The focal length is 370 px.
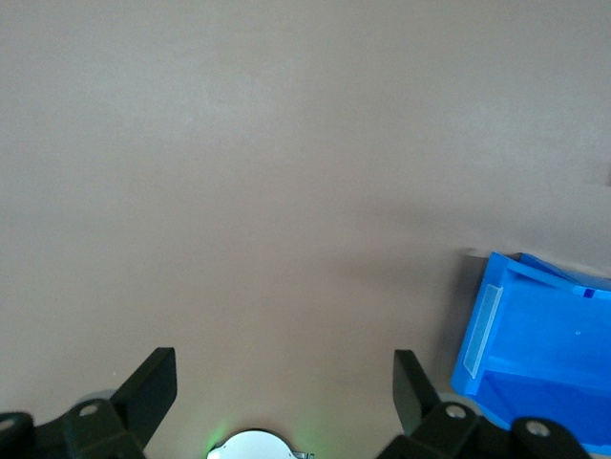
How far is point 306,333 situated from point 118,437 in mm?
571

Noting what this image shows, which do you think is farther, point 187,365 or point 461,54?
point 187,365

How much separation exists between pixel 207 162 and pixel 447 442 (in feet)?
1.814

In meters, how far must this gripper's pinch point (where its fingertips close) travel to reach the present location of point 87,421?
0.082

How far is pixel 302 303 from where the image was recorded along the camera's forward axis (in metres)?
0.630

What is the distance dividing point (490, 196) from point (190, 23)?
0.527 metres

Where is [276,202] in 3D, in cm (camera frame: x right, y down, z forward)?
(-5.1, -5.0, 59.4)

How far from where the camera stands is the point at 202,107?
566 mm

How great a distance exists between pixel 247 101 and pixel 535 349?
0.633m

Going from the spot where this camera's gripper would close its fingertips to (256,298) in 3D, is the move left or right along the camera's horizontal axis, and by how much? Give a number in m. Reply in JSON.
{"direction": "left", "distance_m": 0.078}

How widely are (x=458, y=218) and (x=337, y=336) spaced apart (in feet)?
0.924

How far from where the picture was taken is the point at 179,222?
0.606 meters

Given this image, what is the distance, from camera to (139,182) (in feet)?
1.947

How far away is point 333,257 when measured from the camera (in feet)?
2.005

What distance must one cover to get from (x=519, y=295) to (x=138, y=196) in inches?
25.56

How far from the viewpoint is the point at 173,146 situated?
57.9 cm

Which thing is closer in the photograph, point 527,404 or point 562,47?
point 562,47

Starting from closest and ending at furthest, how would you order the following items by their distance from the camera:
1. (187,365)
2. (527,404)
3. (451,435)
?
(451,435) < (527,404) < (187,365)

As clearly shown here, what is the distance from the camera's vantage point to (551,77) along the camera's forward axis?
546 mm

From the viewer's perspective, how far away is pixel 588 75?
54.5 centimetres

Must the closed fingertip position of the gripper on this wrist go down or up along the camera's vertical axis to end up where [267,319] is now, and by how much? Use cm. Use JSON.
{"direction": "down", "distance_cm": 8.6}

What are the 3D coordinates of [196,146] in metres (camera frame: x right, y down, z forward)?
(-0.176, -0.136, 0.578)

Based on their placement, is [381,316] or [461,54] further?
[381,316]

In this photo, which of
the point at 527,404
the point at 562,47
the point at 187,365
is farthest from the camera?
the point at 187,365

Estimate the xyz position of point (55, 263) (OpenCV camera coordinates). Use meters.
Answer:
(-0.433, 0.051, 0.628)

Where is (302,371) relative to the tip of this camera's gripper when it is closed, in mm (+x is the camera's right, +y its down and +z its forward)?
(-1, 183, 494)

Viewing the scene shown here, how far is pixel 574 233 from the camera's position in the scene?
0.589 metres
